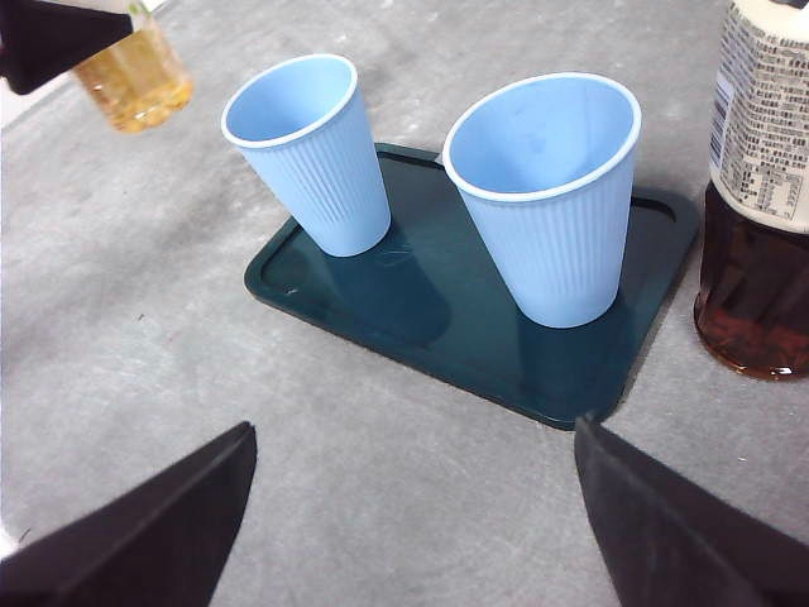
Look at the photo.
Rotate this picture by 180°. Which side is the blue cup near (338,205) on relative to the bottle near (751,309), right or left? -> Right
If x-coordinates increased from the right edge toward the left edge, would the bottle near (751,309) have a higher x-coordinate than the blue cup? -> No
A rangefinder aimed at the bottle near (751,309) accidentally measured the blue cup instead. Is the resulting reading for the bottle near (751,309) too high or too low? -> Too high
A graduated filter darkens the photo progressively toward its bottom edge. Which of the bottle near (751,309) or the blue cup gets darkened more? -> The bottle
